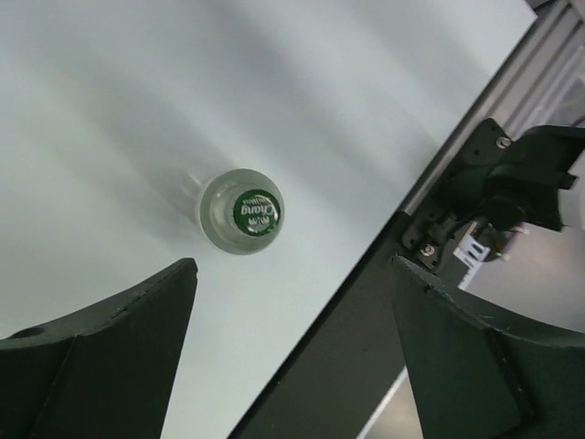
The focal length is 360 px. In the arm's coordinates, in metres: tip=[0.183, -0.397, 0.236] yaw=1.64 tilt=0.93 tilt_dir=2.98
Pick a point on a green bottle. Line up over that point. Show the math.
Green bottle: at (240, 209)
Spot straight below the gripper: (255, 252)
Offset right in the image ≈ -0.012 m
Offset up in the image ≈ 0.025 m
Image right, in the arm's axes = (cos(yaw), sin(yaw)) = (cos(1.64), sin(1.64)) = (-0.069, 0.998)
Image up, in the arm's axes = (-sin(yaw), cos(yaw)) = (-0.998, -0.069)
Move = offset right × image right + offset up × image up = -0.012 × (-0.069, 0.998) + 0.025 × (-0.998, -0.069) = (-0.024, -0.014) m
Goal = tip + move = (0.183, -0.397) + (-0.024, -0.014) = (0.159, -0.411) m
Length of the move = √((-0.024)² + (-0.014)²) = 0.028 m
Lined up before the move (within 0.02 m)? 0.028 ≥ 0.02, so no
